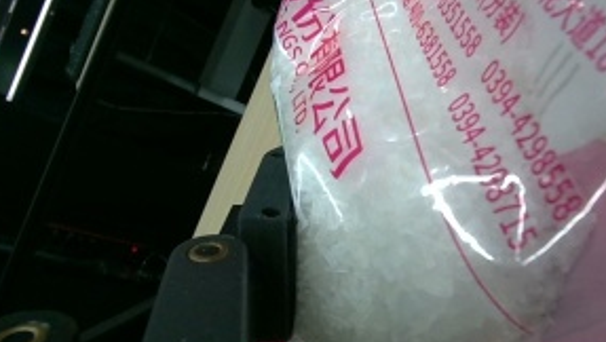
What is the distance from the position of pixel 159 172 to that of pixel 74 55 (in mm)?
530

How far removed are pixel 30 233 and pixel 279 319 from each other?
126.5cm

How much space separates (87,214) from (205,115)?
23.01 inches

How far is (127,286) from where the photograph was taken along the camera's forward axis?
174.8cm

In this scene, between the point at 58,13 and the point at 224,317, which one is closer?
the point at 224,317

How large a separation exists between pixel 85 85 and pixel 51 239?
36.56 inches

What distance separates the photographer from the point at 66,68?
60.90 inches

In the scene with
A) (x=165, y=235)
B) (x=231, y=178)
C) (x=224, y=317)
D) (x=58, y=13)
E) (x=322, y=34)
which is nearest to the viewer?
(x=224, y=317)

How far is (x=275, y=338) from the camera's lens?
0.073m

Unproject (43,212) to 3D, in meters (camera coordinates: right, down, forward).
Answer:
(-0.607, 0.098, 1.138)

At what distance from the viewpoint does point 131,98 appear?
5.708ft

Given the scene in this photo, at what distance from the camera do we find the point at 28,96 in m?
1.535

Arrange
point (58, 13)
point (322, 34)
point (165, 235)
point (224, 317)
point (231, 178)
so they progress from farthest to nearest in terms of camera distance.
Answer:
1. point (165, 235)
2. point (58, 13)
3. point (231, 178)
4. point (322, 34)
5. point (224, 317)

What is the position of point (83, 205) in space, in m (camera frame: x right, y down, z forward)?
(-0.818, 0.133, 1.803)

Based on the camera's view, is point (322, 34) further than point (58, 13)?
No

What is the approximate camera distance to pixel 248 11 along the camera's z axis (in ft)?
5.464

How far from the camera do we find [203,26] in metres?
1.695

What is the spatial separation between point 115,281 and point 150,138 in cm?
55.9

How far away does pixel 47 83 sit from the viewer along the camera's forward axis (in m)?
1.548

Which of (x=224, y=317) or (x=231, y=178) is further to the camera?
(x=231, y=178)

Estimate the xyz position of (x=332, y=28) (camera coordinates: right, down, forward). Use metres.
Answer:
(0.005, -0.023, 0.075)

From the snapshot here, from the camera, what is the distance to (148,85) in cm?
171.1

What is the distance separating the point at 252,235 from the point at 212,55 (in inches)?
67.06
